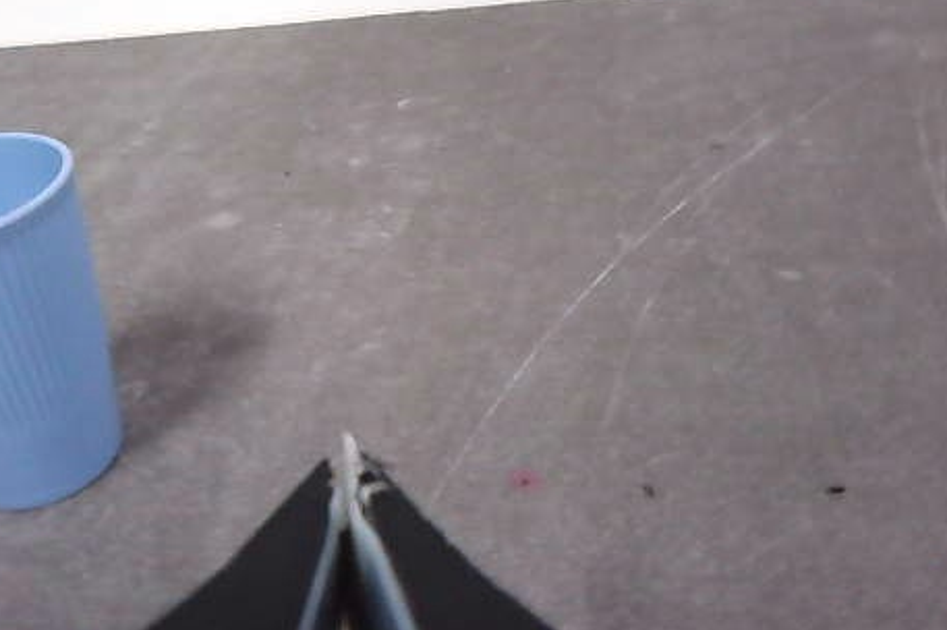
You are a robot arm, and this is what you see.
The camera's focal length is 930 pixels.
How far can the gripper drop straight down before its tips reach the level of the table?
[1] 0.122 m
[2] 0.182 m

[1]

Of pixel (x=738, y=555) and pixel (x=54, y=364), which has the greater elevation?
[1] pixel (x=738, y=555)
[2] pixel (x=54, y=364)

[2]

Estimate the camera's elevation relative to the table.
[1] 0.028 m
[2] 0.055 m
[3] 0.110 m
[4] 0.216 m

[4]

